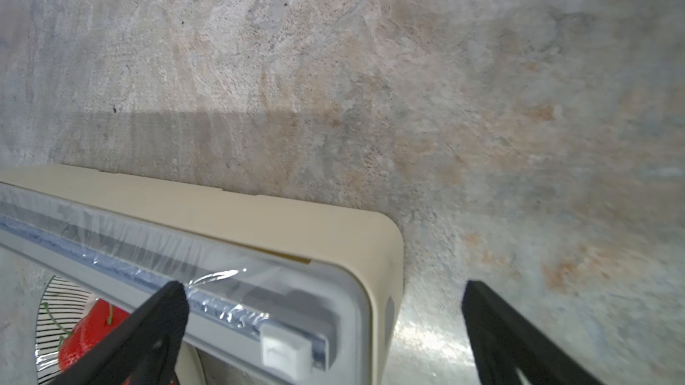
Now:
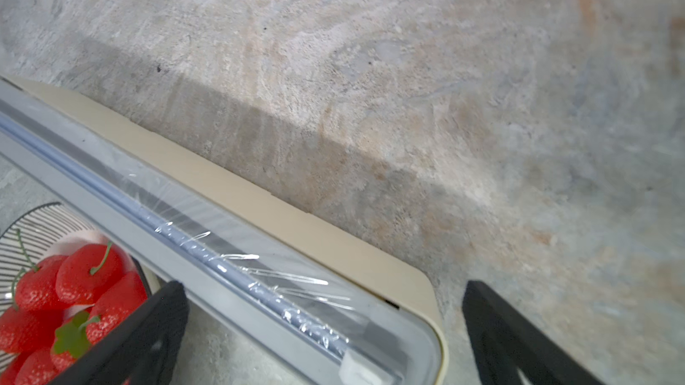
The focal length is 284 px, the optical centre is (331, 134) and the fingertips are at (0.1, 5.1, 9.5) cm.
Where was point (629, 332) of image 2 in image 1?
out of view
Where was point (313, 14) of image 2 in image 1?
out of view
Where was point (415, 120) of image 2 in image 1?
[350, 43]
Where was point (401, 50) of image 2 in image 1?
out of view
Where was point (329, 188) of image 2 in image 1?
[291, 158]
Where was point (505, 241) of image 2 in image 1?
[497, 136]
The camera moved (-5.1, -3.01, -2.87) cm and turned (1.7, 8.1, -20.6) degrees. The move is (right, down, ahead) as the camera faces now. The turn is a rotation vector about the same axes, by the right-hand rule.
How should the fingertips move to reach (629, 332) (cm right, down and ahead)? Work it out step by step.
Same point in image 1: out of view, so can't triangulate
Depth by eye: about 14.6 cm
Right of the camera: about 15.4 cm
Down from the camera: about 9.5 cm
Offset = (right, down, depth) - fingertips = (15.4, 9.5, 14.6) - (0.1, 5.1, 9.5) = (15.3, 4.4, 5.1) cm
Between the fingers? no
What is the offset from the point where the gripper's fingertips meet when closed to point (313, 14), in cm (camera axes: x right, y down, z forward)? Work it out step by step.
Same point in image 1: out of view, so can't triangulate
Depth by eye: about 21.1 cm
Right of the camera: about -1.3 cm
Down from the camera: about -8.4 cm
Offset = (right, down, depth) - fingertips = (-1.3, -8.4, 21.1) - (0.1, 5.1, 9.5) = (-1.4, -13.5, 11.6) cm
Between the fingers? no
